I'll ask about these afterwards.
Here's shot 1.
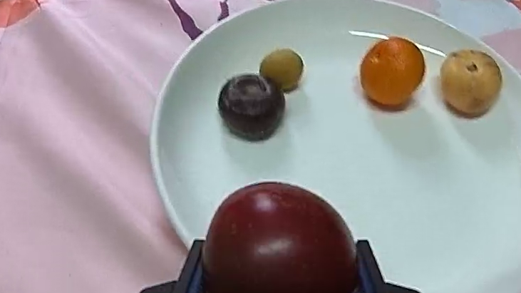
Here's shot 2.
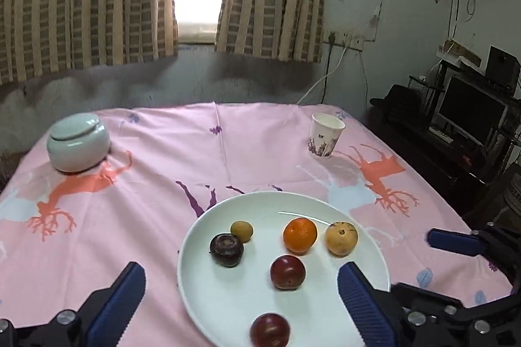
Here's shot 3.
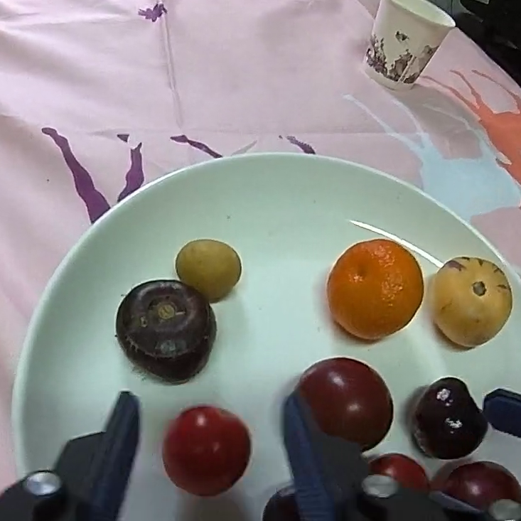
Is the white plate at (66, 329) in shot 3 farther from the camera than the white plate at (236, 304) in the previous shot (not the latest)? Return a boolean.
False
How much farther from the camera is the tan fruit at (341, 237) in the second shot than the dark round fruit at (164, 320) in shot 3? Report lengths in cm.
14.8 cm.
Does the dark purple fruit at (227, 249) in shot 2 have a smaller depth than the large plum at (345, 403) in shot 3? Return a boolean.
False
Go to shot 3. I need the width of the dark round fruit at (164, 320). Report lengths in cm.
Roughly 4.1 cm.
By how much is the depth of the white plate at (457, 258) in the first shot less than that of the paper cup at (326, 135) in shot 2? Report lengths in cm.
27.3 cm.
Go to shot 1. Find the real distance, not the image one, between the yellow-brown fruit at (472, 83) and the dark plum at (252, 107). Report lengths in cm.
Roughly 14.7 cm.
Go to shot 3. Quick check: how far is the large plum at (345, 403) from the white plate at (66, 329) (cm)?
Roughly 11.0 cm.
